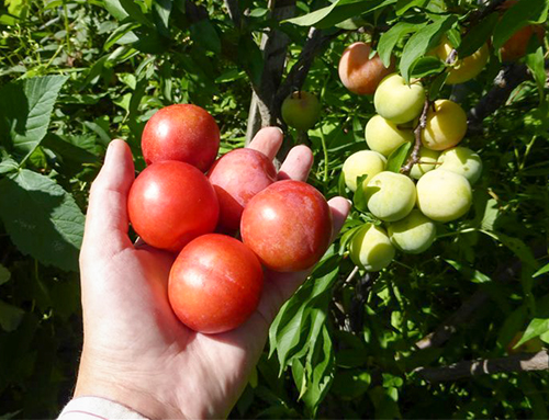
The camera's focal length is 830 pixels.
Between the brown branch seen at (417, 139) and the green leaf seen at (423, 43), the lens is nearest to the green leaf.
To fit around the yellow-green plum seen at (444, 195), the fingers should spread 3.6 centimeters.
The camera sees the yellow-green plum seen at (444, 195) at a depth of 52.9 centimeters.
